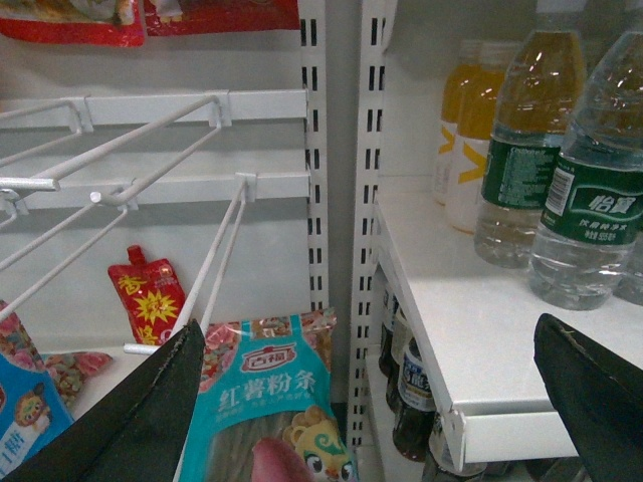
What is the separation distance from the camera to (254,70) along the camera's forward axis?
1.473 ft

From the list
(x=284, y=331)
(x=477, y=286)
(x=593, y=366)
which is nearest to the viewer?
(x=593, y=366)

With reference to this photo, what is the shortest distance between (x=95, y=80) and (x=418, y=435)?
0.550 meters

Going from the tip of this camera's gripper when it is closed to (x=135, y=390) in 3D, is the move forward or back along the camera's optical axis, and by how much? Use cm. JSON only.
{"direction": "back", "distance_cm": 2.6}

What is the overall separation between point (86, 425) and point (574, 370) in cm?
9.5

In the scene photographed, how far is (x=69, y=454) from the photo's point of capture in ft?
0.202

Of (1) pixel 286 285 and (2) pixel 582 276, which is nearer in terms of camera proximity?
(2) pixel 582 276

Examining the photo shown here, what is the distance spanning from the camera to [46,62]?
0.419m

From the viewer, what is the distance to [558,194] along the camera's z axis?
0.953ft

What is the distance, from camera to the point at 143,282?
55.6 cm

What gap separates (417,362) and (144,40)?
430mm

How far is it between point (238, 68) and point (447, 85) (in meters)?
0.229

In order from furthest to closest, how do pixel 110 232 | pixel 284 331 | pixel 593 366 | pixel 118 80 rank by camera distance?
pixel 284 331
pixel 110 232
pixel 118 80
pixel 593 366

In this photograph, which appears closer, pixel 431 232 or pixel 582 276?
pixel 582 276

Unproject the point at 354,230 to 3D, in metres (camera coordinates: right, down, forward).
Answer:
(0.032, -0.029, 0.568)

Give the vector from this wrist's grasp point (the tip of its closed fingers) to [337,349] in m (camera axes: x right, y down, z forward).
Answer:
(0.001, 0.149, 0.598)

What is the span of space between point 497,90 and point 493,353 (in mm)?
234

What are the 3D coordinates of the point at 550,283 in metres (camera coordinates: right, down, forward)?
(0.172, 0.026, 0.318)

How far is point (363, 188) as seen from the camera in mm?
540

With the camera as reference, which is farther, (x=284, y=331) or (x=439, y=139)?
(x=284, y=331)

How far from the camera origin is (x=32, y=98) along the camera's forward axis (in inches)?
17.07

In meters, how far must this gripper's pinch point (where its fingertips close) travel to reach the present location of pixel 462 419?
0.168

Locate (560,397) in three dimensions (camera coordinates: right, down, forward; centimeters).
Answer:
(5.2, 3.3, 9.1)

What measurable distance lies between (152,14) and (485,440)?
45.1 cm

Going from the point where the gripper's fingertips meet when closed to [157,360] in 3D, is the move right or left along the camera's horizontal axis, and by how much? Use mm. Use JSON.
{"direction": "left", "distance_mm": 44}

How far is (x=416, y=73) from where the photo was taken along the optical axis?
0.467 m

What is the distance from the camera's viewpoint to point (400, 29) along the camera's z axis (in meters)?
0.442
